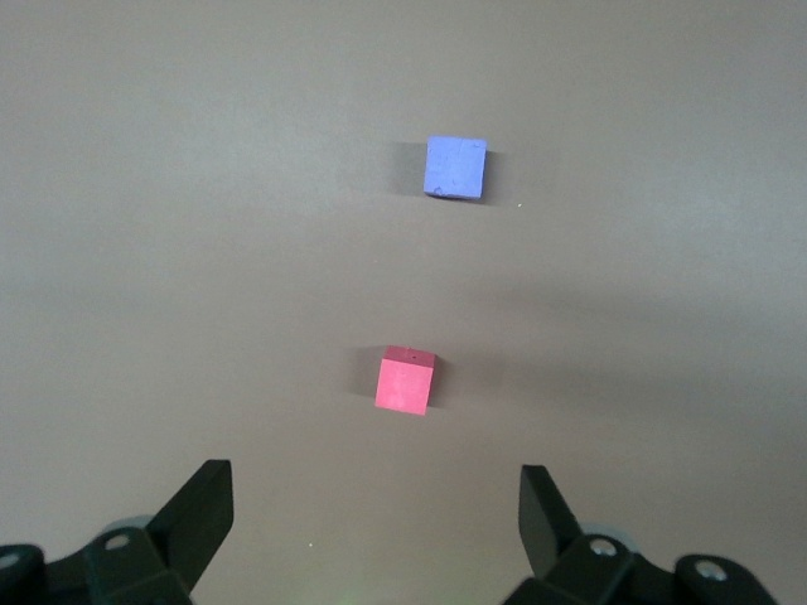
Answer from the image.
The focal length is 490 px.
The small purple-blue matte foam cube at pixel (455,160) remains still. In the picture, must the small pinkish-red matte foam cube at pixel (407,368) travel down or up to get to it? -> up
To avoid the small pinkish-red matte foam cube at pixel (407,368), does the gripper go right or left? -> left
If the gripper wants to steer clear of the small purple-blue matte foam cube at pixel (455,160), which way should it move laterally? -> left
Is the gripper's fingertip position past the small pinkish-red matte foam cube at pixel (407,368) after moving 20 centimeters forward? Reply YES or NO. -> NO
